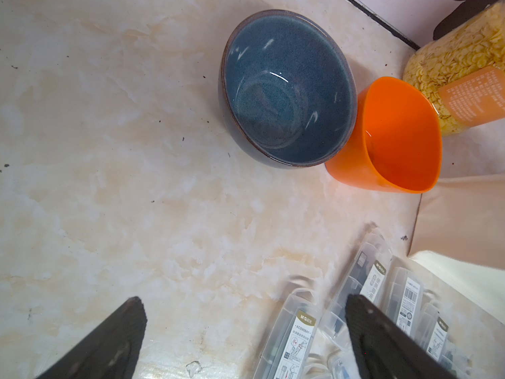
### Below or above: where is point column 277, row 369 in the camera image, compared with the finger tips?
In the camera image, point column 277, row 369 is below the finger tips.

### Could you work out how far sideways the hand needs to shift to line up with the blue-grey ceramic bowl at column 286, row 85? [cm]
From here, 5.0 centimeters to the right.

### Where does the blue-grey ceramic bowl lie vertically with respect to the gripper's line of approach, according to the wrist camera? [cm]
Around 6.6 centimeters up, I think.

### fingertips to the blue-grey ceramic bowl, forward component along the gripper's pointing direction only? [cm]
About 22.2 centimeters.

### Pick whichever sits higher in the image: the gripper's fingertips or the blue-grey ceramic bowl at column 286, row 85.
The blue-grey ceramic bowl at column 286, row 85 is higher in the image.

